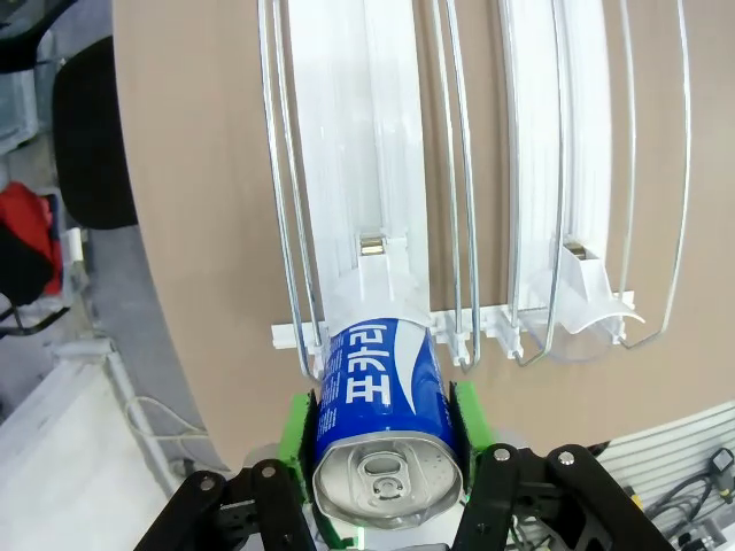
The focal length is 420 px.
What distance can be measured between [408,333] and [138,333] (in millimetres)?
1424

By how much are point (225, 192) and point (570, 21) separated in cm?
22.4

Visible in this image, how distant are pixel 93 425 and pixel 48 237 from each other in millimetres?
683

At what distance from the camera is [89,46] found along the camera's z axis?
599 mm

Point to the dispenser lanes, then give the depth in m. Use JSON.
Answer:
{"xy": [357, 172], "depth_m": 0.220}

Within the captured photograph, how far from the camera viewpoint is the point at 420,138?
0.701 ft

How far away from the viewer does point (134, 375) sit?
1.369m

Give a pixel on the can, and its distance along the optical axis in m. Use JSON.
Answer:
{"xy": [378, 385], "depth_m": 0.124}

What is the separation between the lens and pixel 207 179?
0.742 feet

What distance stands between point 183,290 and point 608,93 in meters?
0.292

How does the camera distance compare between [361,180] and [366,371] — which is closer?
[366,371]

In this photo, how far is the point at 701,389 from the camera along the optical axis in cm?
29.5

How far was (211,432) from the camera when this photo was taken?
299 millimetres

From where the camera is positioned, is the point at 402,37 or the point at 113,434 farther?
the point at 113,434

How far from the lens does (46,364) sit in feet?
4.479

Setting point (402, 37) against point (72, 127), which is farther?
point (72, 127)

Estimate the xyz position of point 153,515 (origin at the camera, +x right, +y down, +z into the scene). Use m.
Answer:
(-0.917, 0.996, 1.417)

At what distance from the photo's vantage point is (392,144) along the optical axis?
215 millimetres

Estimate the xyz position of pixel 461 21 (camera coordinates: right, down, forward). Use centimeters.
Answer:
(5.0, -14.1, 19.1)
